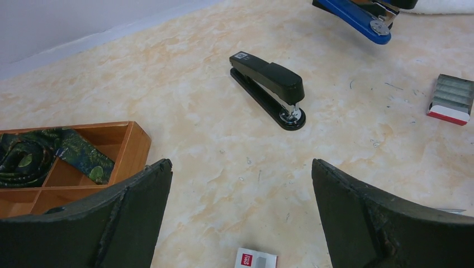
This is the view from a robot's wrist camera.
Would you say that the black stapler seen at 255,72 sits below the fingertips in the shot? no
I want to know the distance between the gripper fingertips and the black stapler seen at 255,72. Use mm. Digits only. 194
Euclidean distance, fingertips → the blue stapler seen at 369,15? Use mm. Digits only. 302
